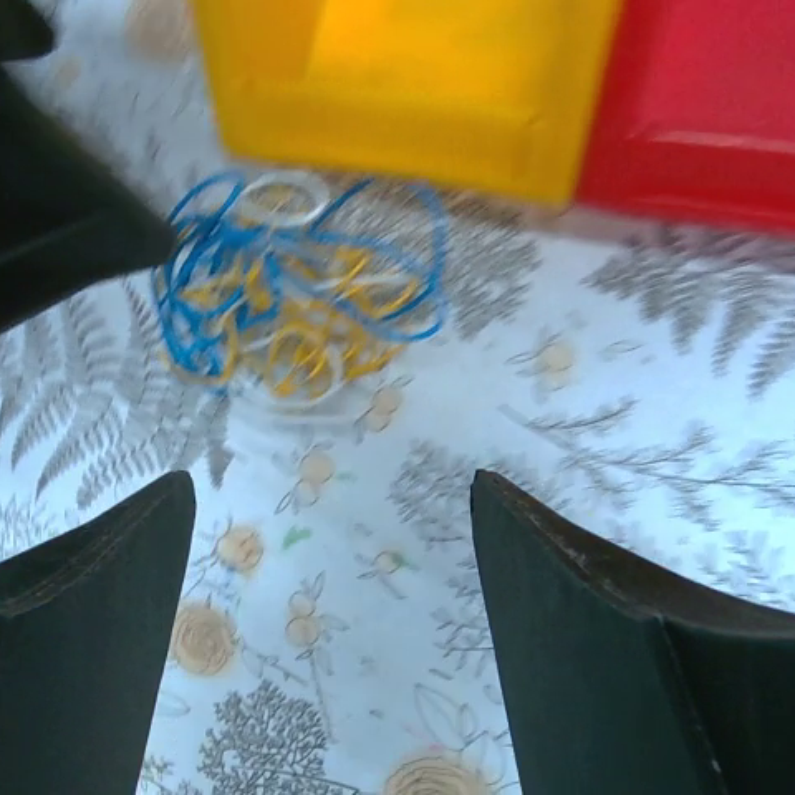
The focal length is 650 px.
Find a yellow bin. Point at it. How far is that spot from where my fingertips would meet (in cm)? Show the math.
Where the fingertips would meet: pixel (330, 488), depth ≈ 14.9 cm
Yellow bin: pixel (496, 78), depth ≈ 23.2 cm
Ahead = object depth - fingertip depth = 23.2 - 14.9 = 8.3 cm
Right of the fingertips ≈ 5.9 cm
Down from the fingertips ≈ -13.6 cm
Distance = sqrt(ahead^2 + right^2 + down^2) = sqrt(8.3^2 + 5.9^2 + (-13.6)^2) = 17.0 cm
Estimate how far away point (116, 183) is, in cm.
14.8
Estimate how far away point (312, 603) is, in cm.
24.2
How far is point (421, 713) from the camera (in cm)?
23.0
